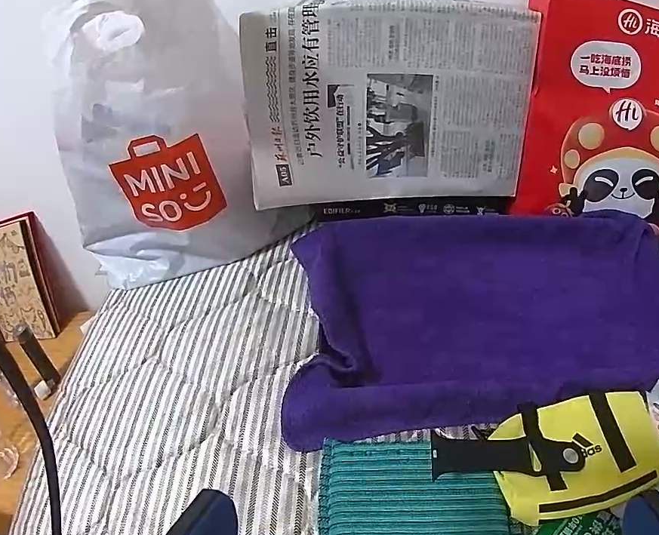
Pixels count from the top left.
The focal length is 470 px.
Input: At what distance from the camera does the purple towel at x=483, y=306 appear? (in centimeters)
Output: 38.0
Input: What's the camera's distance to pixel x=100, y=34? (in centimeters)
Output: 28.6
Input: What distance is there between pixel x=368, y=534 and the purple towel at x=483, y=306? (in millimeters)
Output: 226
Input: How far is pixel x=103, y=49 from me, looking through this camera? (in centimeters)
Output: 29.1
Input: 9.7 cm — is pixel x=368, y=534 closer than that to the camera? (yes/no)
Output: No.
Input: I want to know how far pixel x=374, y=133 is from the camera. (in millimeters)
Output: 434
